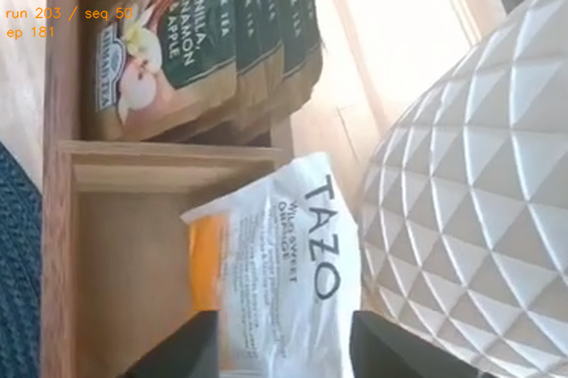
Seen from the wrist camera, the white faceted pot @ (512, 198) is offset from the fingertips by 51 mm right.
